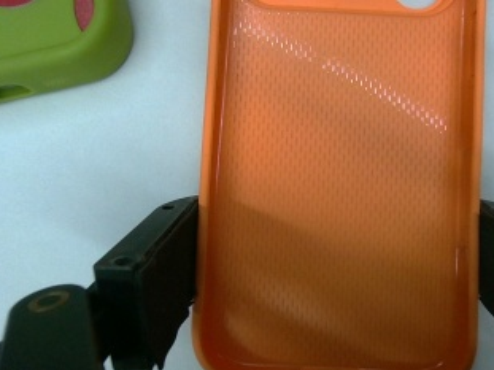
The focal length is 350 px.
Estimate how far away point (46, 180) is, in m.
0.101
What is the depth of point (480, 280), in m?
0.081
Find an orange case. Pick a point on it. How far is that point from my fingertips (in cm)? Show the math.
Where the fingertips would meet: pixel (327, 210), depth ~ 11.2 cm
Orange case: pixel (335, 300), depth ~ 8.3 cm
Ahead = object depth - fingertip depth = 8.3 - 11.2 = -2.9 cm
Right of the fingertips ~ 0.0 cm
Down from the fingertips ~ 2.0 cm
Straight-line distance = sqrt(ahead**2 + right**2 + down**2) = sqrt((-2.9)**2 + 0.0**2 + 2.0**2) = 3.5 cm
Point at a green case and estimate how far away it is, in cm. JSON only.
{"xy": [46, 45], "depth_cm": 9.3}
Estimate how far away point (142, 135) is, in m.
0.101
